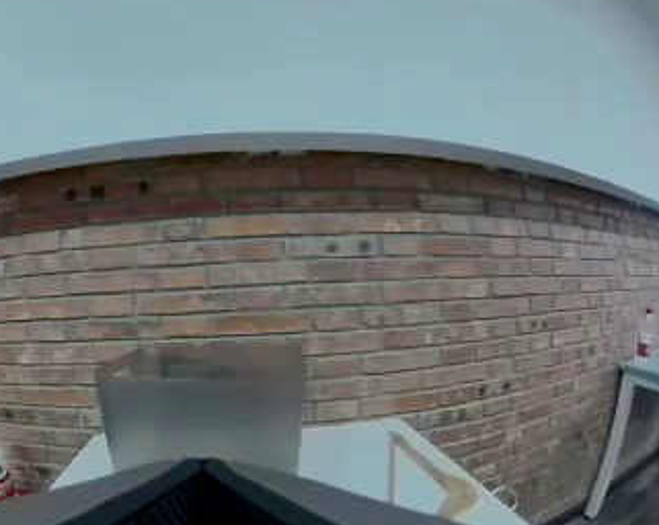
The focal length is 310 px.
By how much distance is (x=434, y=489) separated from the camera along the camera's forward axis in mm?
494

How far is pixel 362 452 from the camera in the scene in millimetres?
621

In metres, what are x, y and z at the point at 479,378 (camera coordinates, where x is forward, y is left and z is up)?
(0.909, -0.458, -0.321)

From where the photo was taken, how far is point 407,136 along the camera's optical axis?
71.3 centimetres

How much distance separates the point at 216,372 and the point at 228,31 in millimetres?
788

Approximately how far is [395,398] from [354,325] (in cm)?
23.8

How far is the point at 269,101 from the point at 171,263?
417 mm

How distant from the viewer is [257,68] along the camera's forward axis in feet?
2.03

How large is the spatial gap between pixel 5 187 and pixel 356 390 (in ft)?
3.54

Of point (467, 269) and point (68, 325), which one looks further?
point (467, 269)

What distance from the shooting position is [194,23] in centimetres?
58.5

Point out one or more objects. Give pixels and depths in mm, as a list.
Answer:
- container (200, 398): 387 mm

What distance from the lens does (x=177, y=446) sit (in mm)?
378

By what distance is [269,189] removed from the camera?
0.74 m

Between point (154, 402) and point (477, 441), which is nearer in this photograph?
point (154, 402)

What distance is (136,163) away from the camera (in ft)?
2.10

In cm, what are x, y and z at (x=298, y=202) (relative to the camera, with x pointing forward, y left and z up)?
(76.2, 7.0, 14.6)
